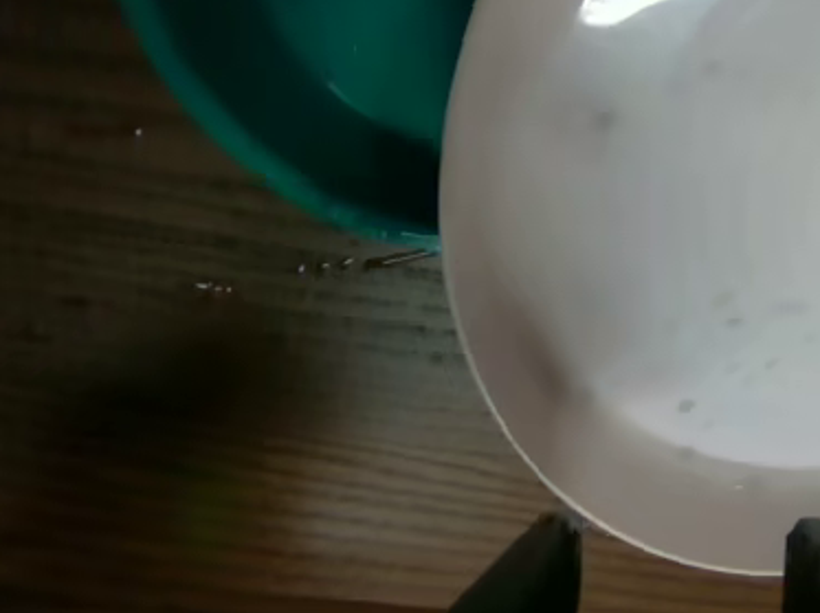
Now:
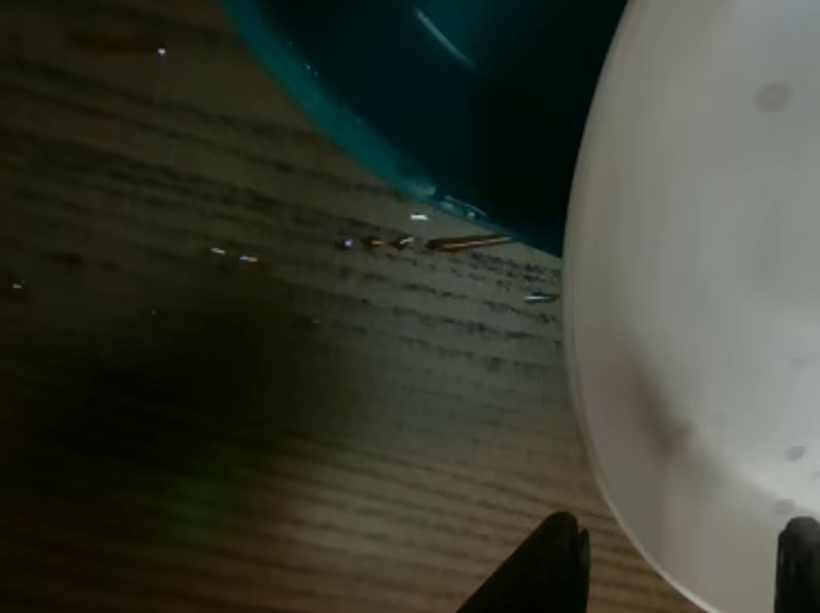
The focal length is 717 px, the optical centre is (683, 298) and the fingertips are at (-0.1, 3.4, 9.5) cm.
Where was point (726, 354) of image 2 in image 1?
[612, 326]
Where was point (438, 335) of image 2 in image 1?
[386, 338]
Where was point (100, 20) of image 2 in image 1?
[88, 115]
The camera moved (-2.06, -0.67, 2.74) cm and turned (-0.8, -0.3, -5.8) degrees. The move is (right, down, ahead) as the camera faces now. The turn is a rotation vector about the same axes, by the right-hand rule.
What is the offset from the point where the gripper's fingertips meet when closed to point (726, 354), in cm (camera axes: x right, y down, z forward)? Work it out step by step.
In image 1: (612, 326)
Lens distortion: small
Without the rotation = (612, 326) rotated by (0.8, 0.3, 5.8) degrees = (614, 309)
Parallax in x = 614 - 726 = -112 px
Pixels from centre = 614 - 683 = -69 px
Depth = (focal length * move right - pixels from centre * move ahead) / parallax = (717 * (-2.06) - (-69) * 2.74) / (-112) = (-1477.02 - (-189.06)) / (-112) = -1287.96 / (-112) = 11.5 cm
Right of the camera = (x - centre x) * depth / focal length = (726 - 683) * 11.5 / 717 = 0.7 cm
Down from the camera = (y - centre y) * depth / focal length = (354 - 298) * 11.5 / 717 = 0.9 cm
Offset = (right, down, depth) - fingertips = (0.7, 0.9, 11.5) - (-0.1, 3.4, 9.5) = (0.8, -2.5, 2.0) cm
Would the fingertips close on that exact spot? no
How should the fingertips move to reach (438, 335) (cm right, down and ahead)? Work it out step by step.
In image 1: (386, 338)
Lens distortion: small
Without the rotation = (386, 338) rotated by (0.8, 0.3, 5.8) degrees = (388, 298)
Parallax in x = 388 - 438 = -50 px
Pixels from centre = 388 - 683 = -295 px
Depth = (focal length * move right - pixels from centre * move ahead) / parallax = (717 * (-2.06) - (-295) * 2.74) / (-50) = (-1477.02 - (-808.3)) / (-50) = -668.72 / (-50) = 13.4 cm
Right of the camera = (x - centre x) * depth / focal length = (438 - 683) * 13.4 / 717 = -4.6 cm
Down from the camera = (y - centre y) * depth / focal length = (335 - 298) * 13.4 / 717 = 0.7 cm
Offset = (right, down, depth) - fingertips = (-4.6, 0.7, 13.4) - (-0.1, 3.4, 9.5) = (-4.5, -2.7, 3.9) cm
Would the fingertips close on that exact spot? no
